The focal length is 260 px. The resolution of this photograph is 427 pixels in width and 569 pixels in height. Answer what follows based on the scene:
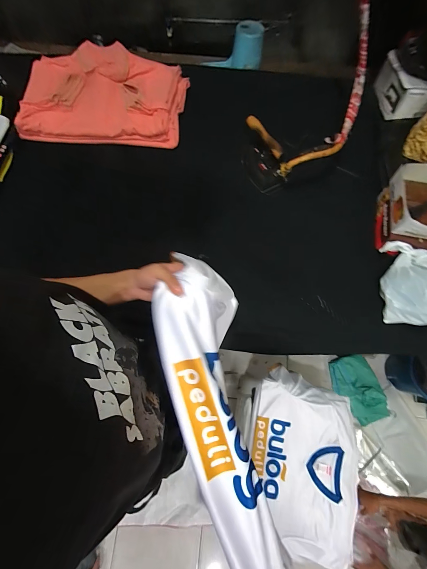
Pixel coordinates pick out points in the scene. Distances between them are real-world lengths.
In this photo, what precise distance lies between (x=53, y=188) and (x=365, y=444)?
5.954ft

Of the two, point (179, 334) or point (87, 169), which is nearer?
point (179, 334)

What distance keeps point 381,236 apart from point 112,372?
0.794 meters

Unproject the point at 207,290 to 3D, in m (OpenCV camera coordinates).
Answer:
(-0.011, 0.010, 0.449)

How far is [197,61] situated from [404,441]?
2031 millimetres

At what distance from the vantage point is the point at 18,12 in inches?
44.06

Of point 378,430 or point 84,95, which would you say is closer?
point 84,95

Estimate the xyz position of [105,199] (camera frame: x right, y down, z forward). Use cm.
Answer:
(-42.7, -33.7, 101.7)

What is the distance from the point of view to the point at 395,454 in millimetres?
1312

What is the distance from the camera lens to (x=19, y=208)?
3.285 ft

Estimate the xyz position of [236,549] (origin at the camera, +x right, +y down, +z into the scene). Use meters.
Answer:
(0.035, 0.400, 0.387)

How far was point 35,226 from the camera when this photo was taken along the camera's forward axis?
105.5 cm

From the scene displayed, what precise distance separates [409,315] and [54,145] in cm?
119.5

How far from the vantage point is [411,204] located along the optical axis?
28.06 inches

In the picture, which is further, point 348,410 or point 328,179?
point 348,410

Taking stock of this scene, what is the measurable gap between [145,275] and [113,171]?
670mm

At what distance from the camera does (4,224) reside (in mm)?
1010

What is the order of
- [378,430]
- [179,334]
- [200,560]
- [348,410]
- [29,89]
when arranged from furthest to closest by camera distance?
[378,430], [200,560], [348,410], [29,89], [179,334]

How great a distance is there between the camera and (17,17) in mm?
1141

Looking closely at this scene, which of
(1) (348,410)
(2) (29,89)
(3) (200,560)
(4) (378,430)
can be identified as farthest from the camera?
(4) (378,430)

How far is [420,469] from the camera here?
1219 millimetres

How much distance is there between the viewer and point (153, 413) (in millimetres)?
375

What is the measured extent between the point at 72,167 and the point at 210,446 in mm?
1002
